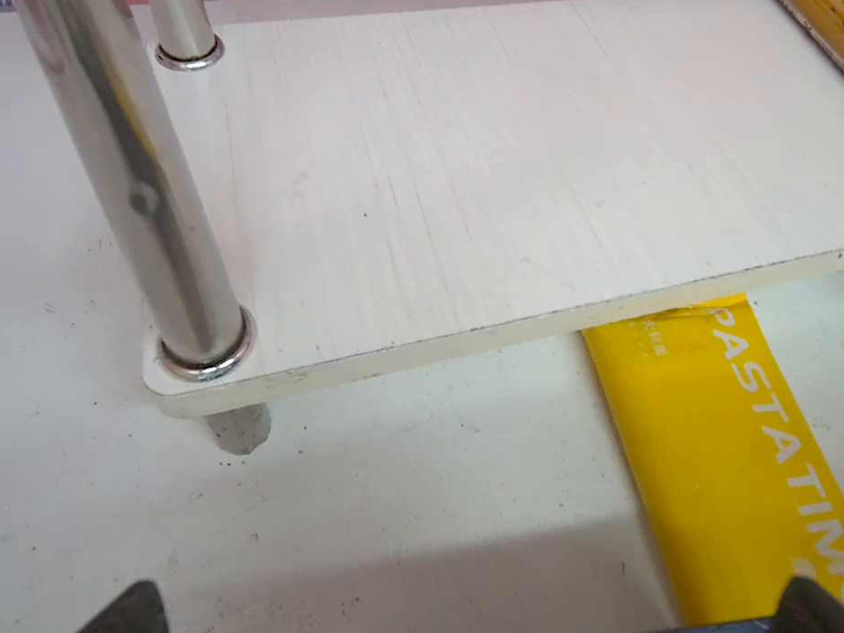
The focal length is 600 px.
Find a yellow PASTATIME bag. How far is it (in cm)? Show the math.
Location: (752, 521)
Edges: (658, 546), (825, 462)
Apparent span = √((825 - 658)² + (546 - 462)²) = 187 px
True span ≈ 7.6 cm
Distance = focal length · true span / apparent span = 600 · 7.6 / 187 = 24.4 cm
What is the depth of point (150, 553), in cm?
22.4
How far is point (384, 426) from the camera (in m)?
0.26
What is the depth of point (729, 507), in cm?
22.6
